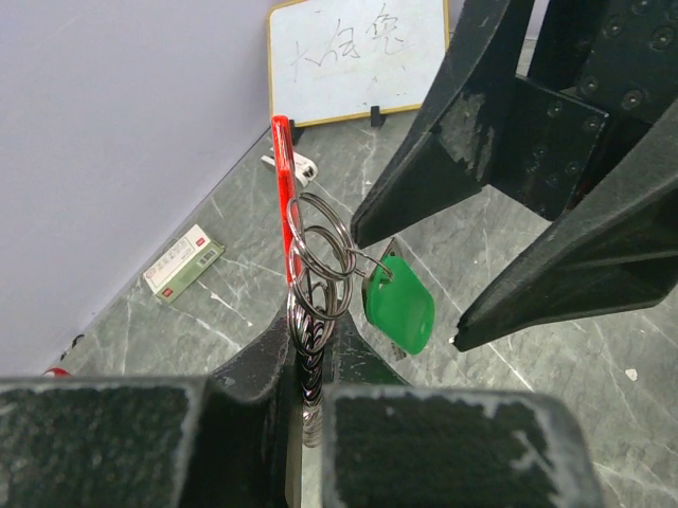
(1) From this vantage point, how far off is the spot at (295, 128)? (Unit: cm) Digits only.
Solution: 69.0
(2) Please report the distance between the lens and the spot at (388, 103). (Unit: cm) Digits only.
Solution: 63.3
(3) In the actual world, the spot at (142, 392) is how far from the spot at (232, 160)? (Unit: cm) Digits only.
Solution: 77.8
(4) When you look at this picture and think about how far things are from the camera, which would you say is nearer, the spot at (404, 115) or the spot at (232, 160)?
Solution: spot at (404, 115)
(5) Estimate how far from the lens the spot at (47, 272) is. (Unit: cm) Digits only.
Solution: 60.3
